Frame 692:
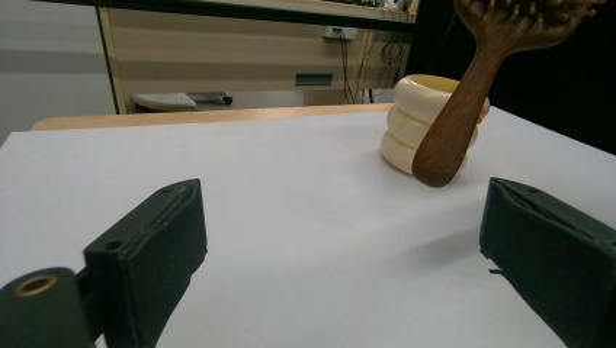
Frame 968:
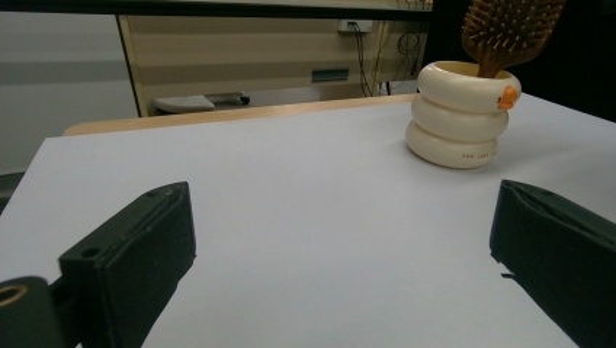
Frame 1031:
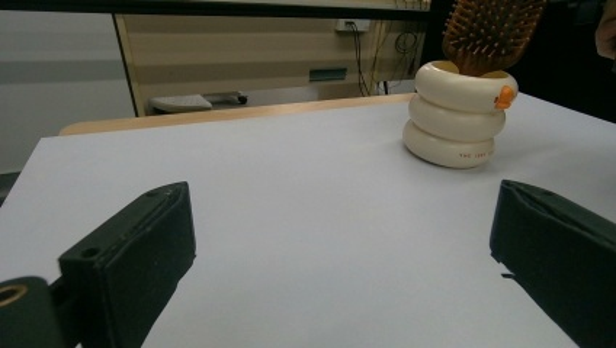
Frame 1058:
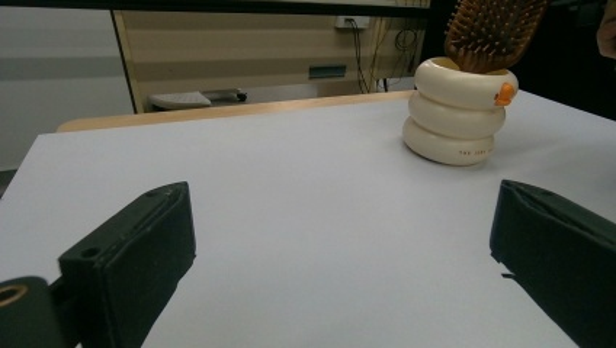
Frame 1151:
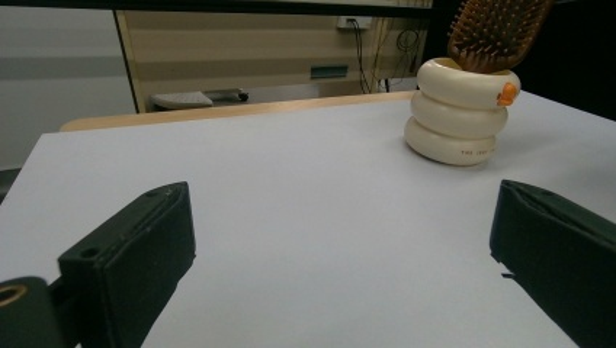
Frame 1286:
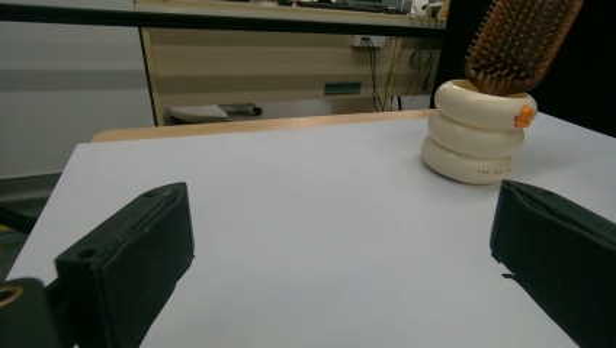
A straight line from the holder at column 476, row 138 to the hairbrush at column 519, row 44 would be eleven centimetres long.
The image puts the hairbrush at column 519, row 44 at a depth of thirty-three centimetres.
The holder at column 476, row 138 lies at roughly thirty-two centimetres from the camera.
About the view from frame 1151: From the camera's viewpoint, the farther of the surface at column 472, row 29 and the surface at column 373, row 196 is the surface at column 472, row 29.
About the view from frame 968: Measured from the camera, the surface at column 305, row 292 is twenty centimetres away.
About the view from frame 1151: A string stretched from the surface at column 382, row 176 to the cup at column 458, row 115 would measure ten centimetres.
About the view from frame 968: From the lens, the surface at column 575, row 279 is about seven centimetres away.
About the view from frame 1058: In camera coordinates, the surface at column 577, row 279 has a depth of seven centimetres.
